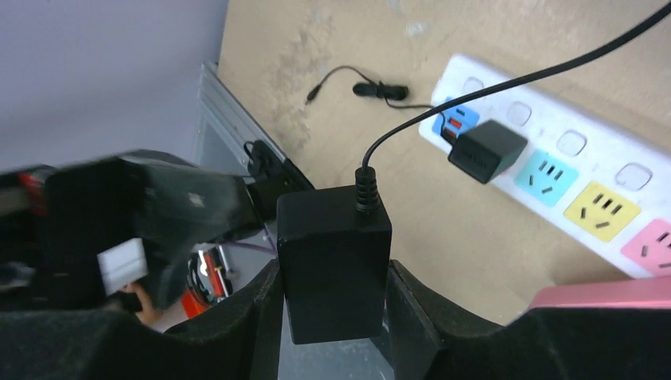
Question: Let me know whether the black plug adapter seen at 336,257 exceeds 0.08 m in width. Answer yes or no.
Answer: No

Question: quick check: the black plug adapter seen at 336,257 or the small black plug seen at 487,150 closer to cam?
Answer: The black plug adapter

